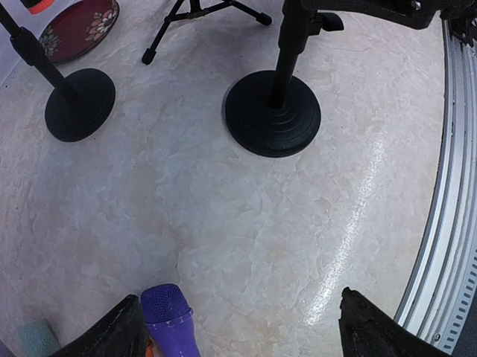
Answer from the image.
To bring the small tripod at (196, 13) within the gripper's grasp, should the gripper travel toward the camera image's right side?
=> no
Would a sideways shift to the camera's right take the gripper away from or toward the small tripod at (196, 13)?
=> away from
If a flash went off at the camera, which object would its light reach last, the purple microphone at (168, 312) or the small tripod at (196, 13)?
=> the small tripod
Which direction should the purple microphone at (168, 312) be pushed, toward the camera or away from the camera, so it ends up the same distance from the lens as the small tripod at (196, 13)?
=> away from the camera
